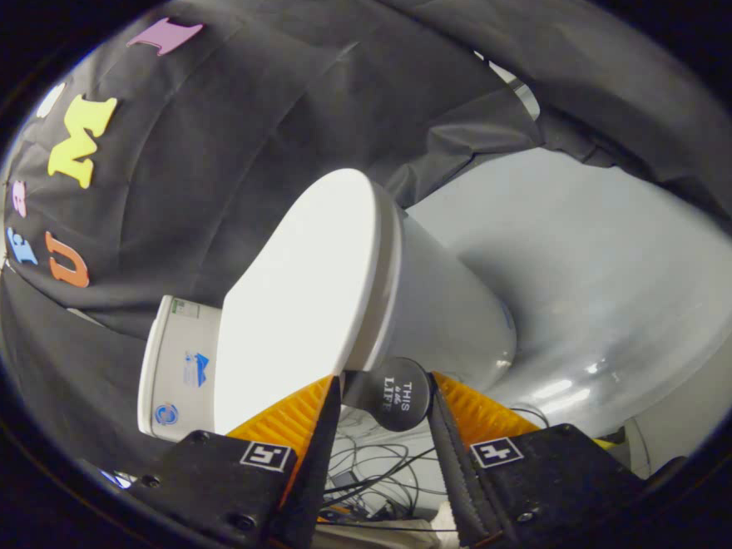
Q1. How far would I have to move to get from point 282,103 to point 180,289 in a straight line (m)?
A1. 1.053 metres

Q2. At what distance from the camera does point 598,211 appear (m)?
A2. 0.425 metres

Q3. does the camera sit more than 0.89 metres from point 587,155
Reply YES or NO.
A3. NO

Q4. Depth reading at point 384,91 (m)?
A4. 0.656 metres

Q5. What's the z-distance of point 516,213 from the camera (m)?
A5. 0.623 metres

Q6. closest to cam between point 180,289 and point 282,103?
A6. point 282,103

